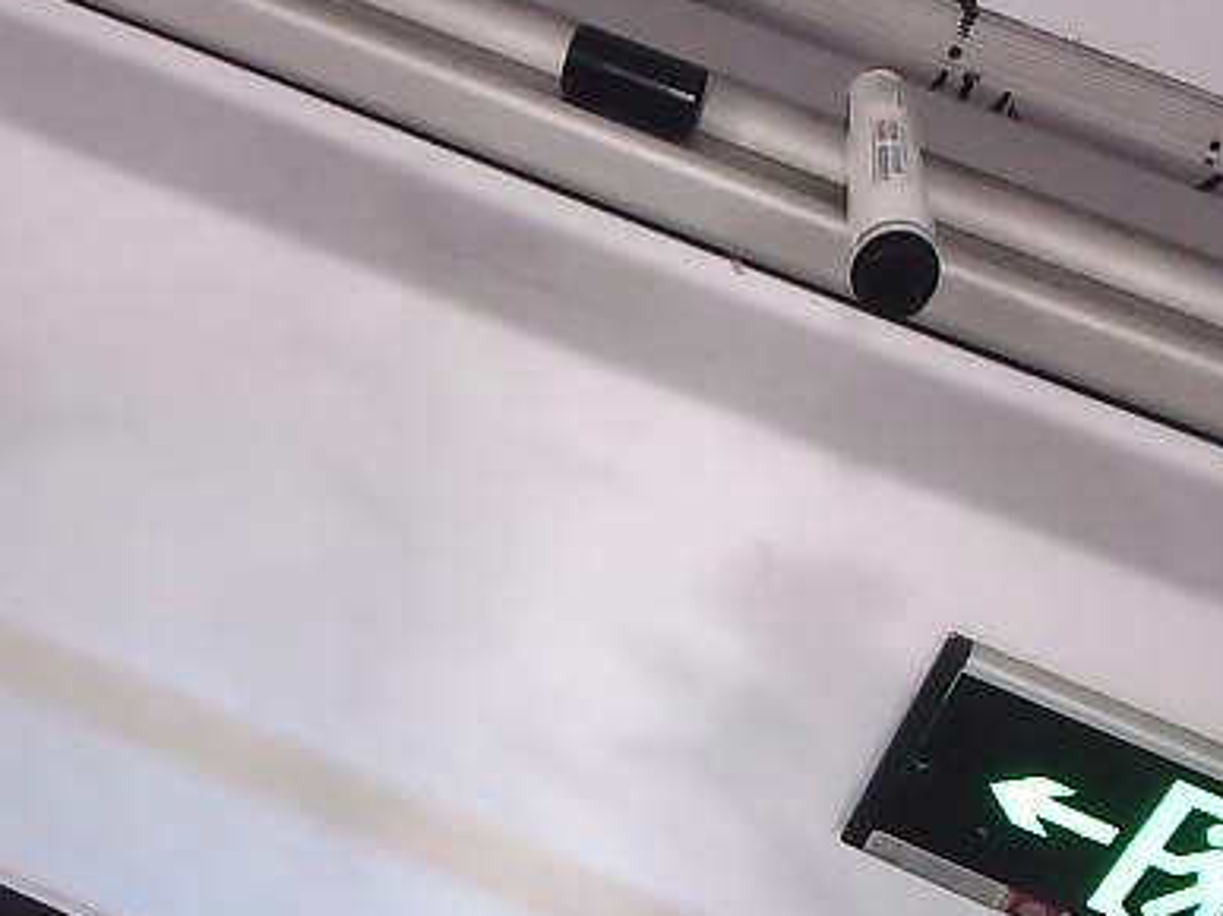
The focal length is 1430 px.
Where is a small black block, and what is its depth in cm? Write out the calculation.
Position in the image: (636, 83)
Endpoints: (563, 58), (699, 109)
Apparent size = √((699 − 563)² + (109 − 58)²) = 145 px
Physical size ≈ 3.4 cm
Distance = focal length × physical size ÷ apparent size = 1430 × 3.4 ÷ 145 = 33.5 cm
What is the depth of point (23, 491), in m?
0.933
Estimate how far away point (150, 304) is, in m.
0.825
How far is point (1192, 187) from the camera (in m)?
0.333
